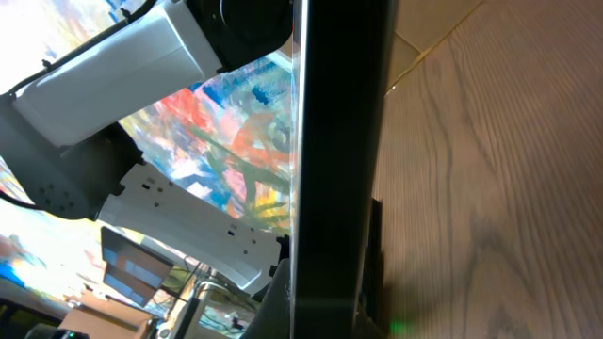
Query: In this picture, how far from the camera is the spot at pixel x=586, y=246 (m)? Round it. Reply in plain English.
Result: The spot at pixel x=586, y=246 sits 0.25 meters from the camera.
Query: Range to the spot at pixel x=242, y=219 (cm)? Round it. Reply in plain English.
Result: From the lens, the spot at pixel x=242, y=219 is about 146 centimeters away.
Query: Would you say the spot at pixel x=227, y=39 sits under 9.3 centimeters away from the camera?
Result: no
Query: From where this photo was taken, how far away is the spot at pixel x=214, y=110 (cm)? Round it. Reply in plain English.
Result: The spot at pixel x=214, y=110 lies at roughly 102 centimeters from the camera.
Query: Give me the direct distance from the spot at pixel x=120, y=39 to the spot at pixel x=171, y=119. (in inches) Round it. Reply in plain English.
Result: The distance from the spot at pixel x=120, y=39 to the spot at pixel x=171, y=119 is 37 inches.
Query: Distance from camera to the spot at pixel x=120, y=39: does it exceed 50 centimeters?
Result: no
